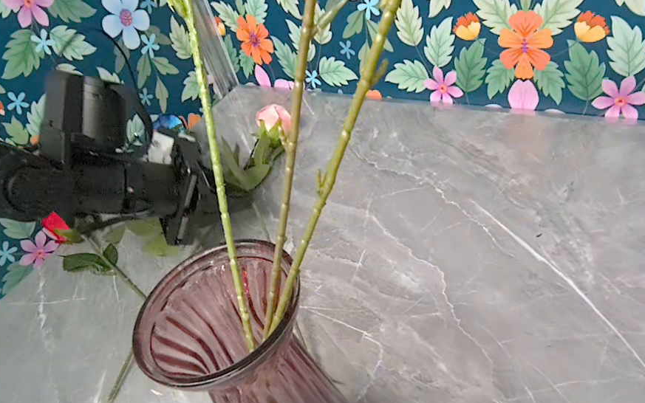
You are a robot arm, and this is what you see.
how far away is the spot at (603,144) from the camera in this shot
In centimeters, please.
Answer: 60.7 centimeters
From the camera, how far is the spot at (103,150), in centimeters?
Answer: 49.9 centimeters
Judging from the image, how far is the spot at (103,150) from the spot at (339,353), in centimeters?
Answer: 29.8 centimeters
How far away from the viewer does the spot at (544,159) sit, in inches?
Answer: 24.2 inches
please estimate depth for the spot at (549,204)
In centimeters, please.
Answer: 55.9 centimeters
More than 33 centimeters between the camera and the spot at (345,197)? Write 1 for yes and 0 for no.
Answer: 1
